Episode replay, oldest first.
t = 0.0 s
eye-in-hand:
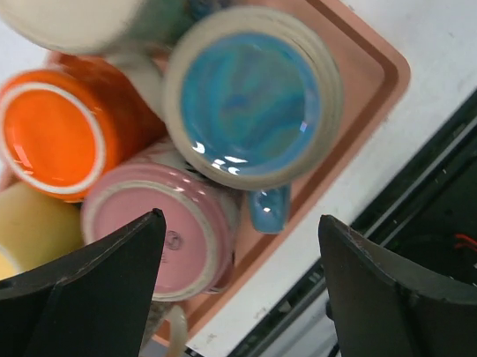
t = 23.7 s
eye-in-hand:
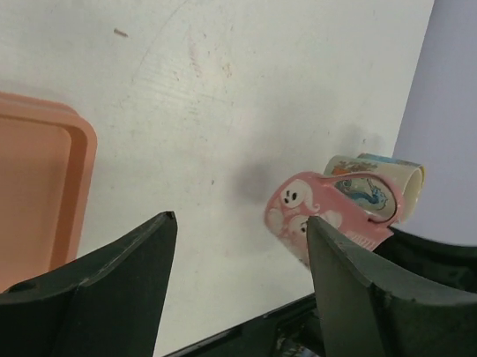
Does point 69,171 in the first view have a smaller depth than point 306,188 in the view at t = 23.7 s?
yes

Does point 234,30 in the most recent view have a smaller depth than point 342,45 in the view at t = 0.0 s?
no

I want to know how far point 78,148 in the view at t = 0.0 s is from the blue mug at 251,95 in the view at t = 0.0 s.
11.7 cm

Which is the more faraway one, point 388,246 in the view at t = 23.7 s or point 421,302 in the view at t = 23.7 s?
point 388,246 in the view at t = 23.7 s

